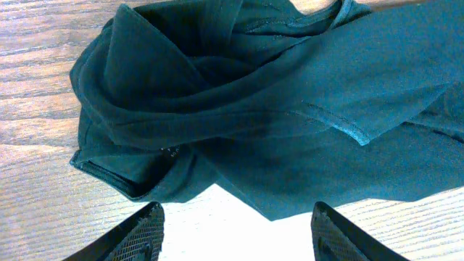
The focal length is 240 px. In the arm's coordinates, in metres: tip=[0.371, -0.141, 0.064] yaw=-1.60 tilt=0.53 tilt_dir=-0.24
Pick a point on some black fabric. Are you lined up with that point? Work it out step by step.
Black fabric: pixel (259, 98)
Spot straight below the gripper: (220, 185)
Offset right in the picture ≈ 0.025 m
Offset up in the picture ≈ 0.060 m
Picture right, in the arm's axes = (cos(yaw), sin(yaw)) = (cos(-1.60), sin(-1.60)) = (-0.029, -1.000)
Picture up, in the arm's axes = (-sin(yaw), cos(yaw)) = (1.000, -0.029)
Move = offset right · picture right + offset up · picture up = 0.025 · (-0.029, -1.000) + 0.060 · (1.000, -0.029) = (0.059, -0.027) m
New position = tip + move = (0.371, -0.141) + (0.059, -0.027) = (0.430, -0.168) m
Distance to move = √(0.059² + (-0.027)²) = 0.065 m
Lined up (within 0.02 m)? 0.065 ≥ 0.02, so no
